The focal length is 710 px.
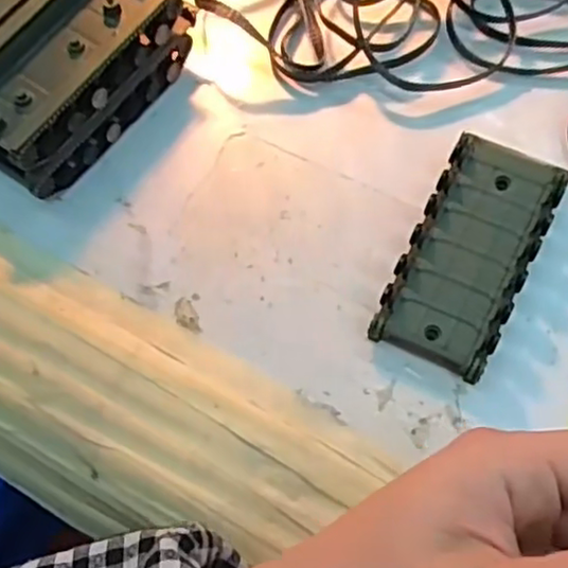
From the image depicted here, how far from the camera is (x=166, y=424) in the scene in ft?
0.78

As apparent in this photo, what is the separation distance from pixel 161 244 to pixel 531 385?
14.7 cm

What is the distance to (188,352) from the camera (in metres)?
0.25

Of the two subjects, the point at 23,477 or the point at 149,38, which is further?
the point at 149,38

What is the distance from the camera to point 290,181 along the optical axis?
28.9cm

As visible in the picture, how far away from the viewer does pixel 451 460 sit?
17.6 cm

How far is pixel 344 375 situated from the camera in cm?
25.2

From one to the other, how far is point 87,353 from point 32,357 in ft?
0.07

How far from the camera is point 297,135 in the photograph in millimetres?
299

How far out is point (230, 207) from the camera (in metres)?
0.28

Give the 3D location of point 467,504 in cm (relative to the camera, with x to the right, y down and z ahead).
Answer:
(4.4, 5.3, 16.4)

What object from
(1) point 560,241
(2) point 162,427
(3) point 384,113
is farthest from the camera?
(3) point 384,113

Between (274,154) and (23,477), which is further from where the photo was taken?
(274,154)

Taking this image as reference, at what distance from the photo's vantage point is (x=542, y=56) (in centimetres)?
31.1

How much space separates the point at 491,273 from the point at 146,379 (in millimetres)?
128

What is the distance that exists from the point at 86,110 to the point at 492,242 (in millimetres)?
159

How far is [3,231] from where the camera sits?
282 mm

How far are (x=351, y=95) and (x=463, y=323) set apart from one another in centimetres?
11.3

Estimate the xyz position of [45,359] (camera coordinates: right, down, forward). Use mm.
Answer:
(-85, 28, 250)

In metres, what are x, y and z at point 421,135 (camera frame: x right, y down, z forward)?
(0.055, -0.058, 0.295)

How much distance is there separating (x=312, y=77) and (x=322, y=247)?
0.250 ft

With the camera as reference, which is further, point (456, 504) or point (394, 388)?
point (394, 388)

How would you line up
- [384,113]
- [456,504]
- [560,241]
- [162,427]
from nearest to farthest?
[456,504], [162,427], [560,241], [384,113]
